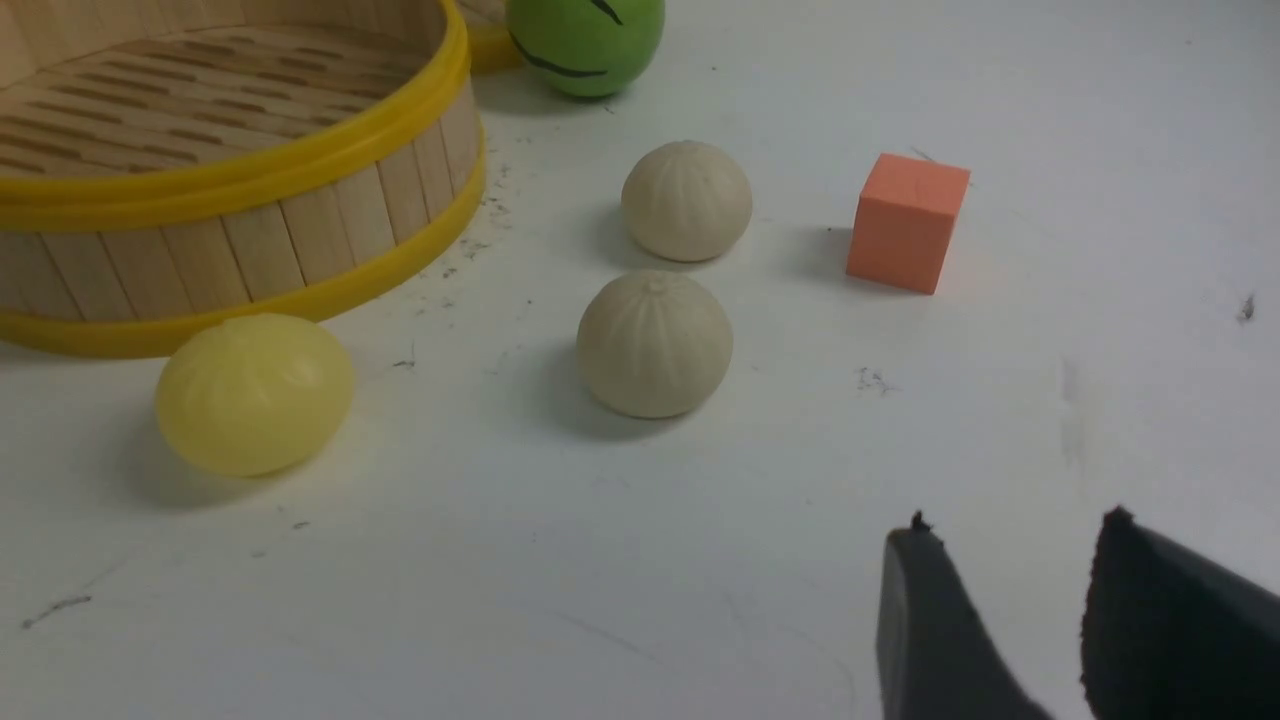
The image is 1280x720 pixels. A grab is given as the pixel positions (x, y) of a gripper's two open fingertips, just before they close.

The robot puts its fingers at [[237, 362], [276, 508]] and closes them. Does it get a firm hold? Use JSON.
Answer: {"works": true}

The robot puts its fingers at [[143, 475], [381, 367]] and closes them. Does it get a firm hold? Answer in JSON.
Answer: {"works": true}

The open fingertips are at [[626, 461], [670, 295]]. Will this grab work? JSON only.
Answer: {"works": true}

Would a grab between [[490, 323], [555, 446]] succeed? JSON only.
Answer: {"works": false, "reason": "misses"}

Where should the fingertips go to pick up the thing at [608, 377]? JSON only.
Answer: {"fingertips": [[545, 333], [775, 399]]}

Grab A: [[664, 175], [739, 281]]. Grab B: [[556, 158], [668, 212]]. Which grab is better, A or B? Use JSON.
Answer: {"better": "A", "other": "finger_hits_object"}

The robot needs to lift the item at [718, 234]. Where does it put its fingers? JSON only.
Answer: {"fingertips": [[609, 232], [762, 218]]}

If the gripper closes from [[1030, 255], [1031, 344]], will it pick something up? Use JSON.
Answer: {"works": false, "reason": "misses"}

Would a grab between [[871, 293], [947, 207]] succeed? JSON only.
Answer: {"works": true}

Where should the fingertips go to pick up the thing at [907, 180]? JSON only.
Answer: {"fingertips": [[831, 228], [979, 263]]}

